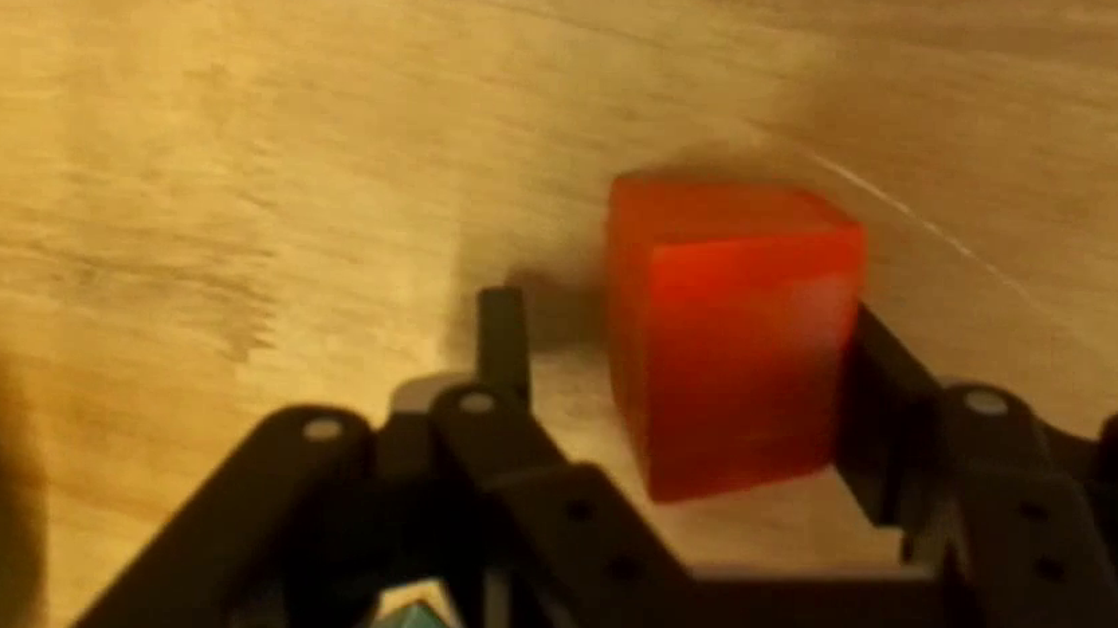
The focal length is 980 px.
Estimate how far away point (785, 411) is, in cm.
14.5
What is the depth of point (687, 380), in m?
0.142
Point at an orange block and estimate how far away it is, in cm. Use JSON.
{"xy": [734, 256], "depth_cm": 13.6}
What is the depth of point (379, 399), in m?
0.191
